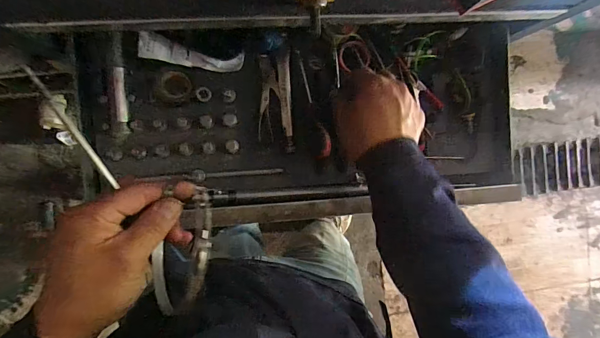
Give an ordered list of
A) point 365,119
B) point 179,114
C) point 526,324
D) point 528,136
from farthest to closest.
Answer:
1. point 528,136
2. point 179,114
3. point 365,119
4. point 526,324

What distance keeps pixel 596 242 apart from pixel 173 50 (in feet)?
6.022

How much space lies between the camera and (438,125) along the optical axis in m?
0.517

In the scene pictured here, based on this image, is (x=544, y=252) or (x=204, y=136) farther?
(x=544, y=252)

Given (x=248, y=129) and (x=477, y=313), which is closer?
(x=477, y=313)

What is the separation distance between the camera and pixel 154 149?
463 mm

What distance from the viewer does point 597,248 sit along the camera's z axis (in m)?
1.525

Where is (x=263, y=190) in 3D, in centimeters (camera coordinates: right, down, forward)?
(-5.1, 2.9, 49.4)

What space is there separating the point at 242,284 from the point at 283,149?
0.689 feet

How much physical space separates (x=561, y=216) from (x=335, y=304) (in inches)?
60.52

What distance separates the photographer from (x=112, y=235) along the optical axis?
0.272m

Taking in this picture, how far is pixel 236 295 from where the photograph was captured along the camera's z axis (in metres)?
0.313

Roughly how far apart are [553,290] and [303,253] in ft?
4.571

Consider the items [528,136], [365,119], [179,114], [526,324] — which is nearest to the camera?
[526,324]

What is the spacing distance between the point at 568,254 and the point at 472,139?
140.5cm

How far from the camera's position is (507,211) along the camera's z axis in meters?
1.459

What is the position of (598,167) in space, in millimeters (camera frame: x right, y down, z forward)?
(1288, -6, 1537)

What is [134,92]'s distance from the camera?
0.452 meters

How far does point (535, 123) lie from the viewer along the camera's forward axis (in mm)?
1464

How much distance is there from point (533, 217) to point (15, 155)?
2.101 meters

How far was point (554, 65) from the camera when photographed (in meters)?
1.490

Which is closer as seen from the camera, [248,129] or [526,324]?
[526,324]

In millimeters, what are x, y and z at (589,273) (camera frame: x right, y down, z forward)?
(1266, 456, 1557)
